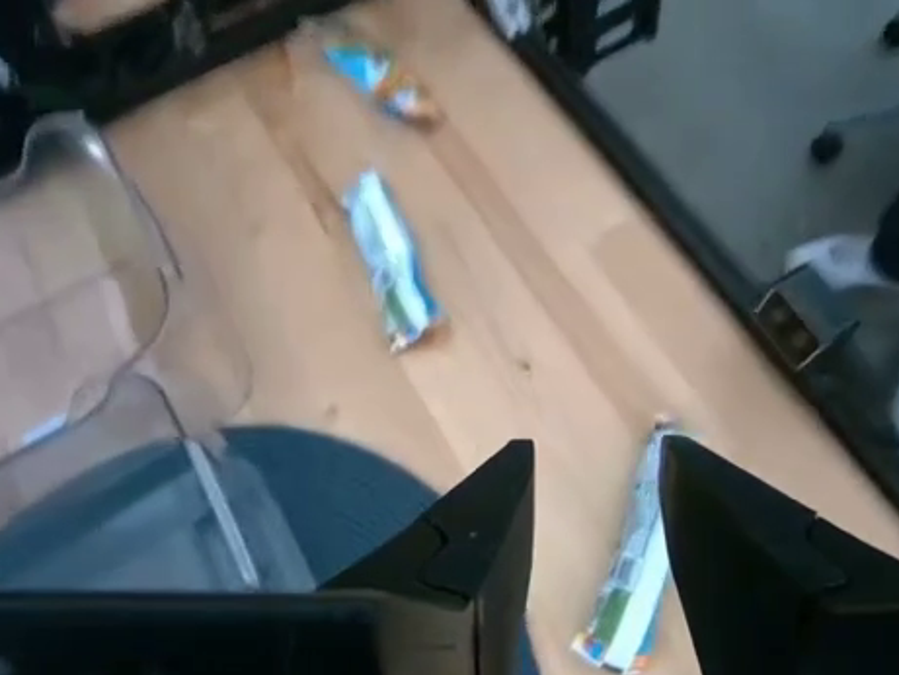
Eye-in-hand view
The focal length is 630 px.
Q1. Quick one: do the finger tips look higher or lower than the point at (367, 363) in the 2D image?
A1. lower

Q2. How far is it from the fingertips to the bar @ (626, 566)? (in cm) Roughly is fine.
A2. 24 cm

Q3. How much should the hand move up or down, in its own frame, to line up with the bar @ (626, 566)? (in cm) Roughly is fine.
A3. 16 cm down

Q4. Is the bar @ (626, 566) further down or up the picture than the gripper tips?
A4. down

